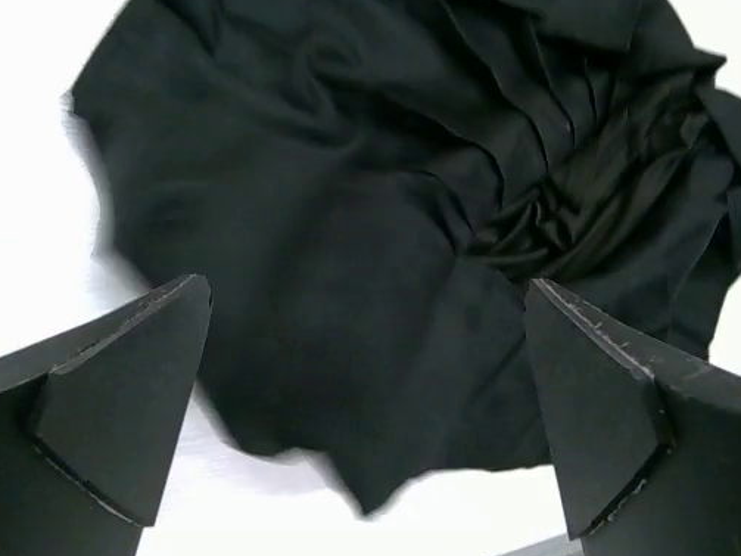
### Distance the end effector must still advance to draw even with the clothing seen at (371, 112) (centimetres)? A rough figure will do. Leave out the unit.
21

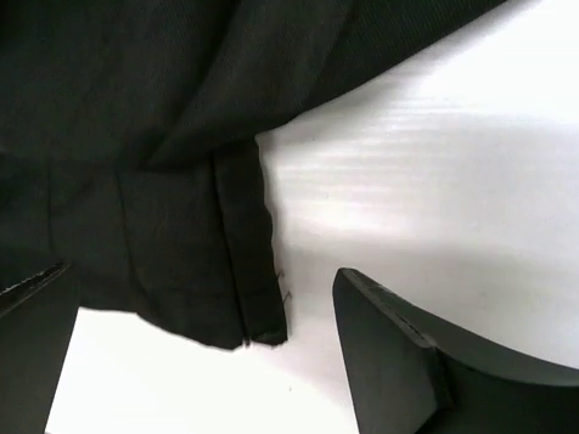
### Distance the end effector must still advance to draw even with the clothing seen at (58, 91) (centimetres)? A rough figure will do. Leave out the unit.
6

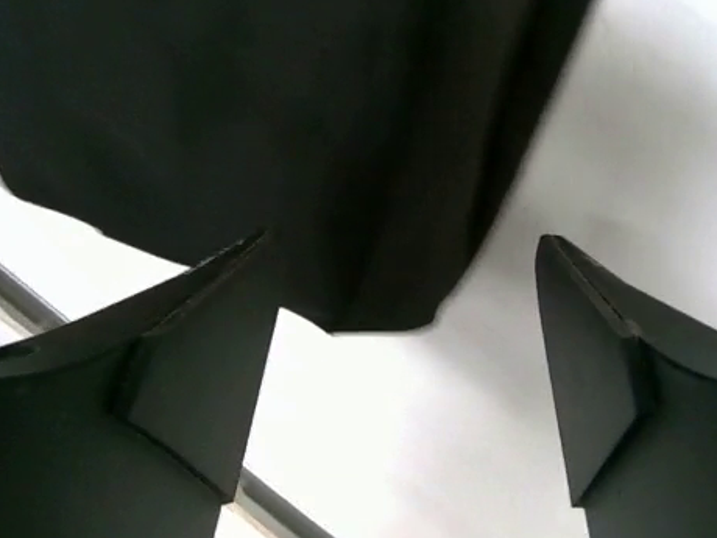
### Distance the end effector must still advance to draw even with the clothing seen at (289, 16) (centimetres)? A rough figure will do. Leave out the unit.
9

